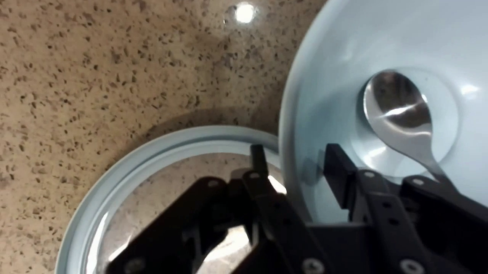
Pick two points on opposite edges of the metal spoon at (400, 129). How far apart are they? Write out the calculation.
Real span ≈ 3.7 cm
Endpoints: (377, 136), (431, 121)
Span in the image = √((431 − 377)² + (136 − 121)²) = 56 px
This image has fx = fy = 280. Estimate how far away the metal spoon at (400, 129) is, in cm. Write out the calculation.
Depth = focal length × real span ÷ span in the image = 280 × 3.7 ÷ 56 = 18.5 cm
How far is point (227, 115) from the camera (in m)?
0.185
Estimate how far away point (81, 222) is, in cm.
17.1
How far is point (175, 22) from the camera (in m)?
0.178
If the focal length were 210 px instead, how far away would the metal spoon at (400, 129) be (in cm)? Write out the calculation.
Depth = focal length × real span ÷ span in the image = 210 × 3.7 ÷ 56 = 13.9 cm
